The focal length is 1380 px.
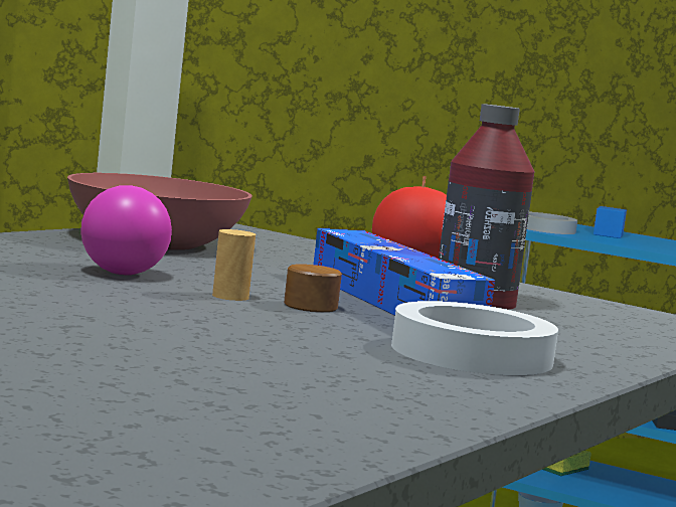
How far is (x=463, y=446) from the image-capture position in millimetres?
676

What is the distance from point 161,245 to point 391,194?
0.848ft

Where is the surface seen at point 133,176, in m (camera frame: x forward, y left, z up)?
(1.271, 0.188, 0.071)

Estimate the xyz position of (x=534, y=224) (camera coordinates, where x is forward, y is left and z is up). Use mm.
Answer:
(2488, -355, 52)

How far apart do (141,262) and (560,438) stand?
376 mm

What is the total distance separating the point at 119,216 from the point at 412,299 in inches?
8.68

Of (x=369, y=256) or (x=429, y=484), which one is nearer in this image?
(x=429, y=484)

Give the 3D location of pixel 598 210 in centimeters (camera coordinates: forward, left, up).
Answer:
(253.1, -47.7, 7.8)

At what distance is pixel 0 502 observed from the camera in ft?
1.724

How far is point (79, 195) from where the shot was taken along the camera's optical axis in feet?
3.803

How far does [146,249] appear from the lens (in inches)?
39.76

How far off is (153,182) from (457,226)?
337 millimetres

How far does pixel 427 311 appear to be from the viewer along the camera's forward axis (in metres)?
0.914

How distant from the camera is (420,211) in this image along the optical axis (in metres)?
1.176

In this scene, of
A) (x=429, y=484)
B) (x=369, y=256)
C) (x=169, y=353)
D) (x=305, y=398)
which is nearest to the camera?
(x=429, y=484)

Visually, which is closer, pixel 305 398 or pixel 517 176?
pixel 305 398

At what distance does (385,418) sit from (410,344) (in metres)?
0.156

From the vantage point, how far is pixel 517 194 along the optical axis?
106.3 cm

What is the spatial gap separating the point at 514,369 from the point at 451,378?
50 millimetres

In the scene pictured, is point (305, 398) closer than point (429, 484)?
No

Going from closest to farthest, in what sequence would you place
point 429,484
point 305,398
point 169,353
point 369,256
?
point 429,484
point 305,398
point 169,353
point 369,256

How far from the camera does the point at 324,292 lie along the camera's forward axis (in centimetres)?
97.6

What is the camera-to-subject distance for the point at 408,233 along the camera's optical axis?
3.854 feet
